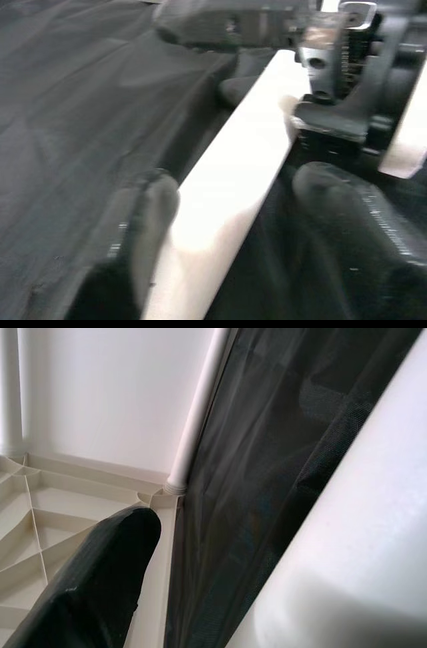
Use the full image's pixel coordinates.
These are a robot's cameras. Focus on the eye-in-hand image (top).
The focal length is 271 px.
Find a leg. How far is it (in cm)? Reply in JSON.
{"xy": [234, 179], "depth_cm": 11.6}
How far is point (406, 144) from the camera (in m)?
0.098
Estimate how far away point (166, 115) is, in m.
0.193
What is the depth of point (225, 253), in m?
0.105
